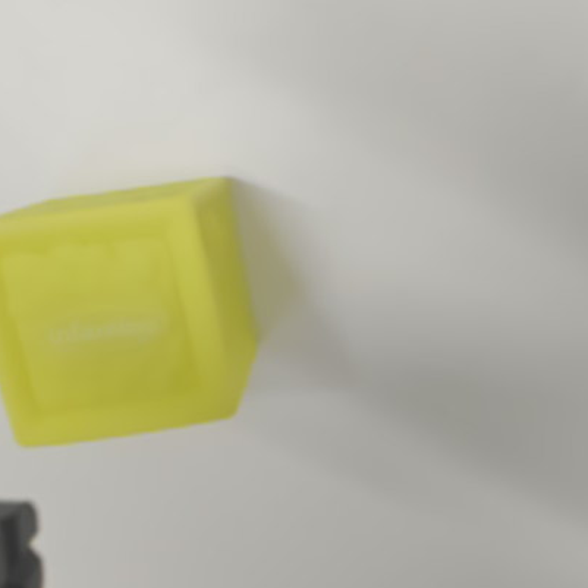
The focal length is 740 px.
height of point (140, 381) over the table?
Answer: 2.0in
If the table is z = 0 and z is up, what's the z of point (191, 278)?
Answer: 2.0in
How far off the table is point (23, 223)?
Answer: 1.9in
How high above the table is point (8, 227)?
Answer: 2.0in
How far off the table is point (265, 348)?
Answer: 0.0in
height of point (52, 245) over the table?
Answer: 2.0in
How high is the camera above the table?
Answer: 8.7in
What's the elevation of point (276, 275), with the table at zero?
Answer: 0.0in
